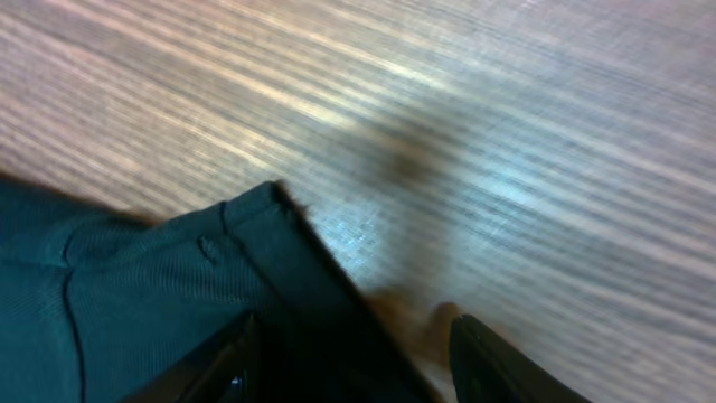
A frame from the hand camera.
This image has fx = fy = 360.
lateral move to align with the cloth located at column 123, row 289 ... 6.9 centimeters left
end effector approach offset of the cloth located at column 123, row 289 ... 1.4 centimeters
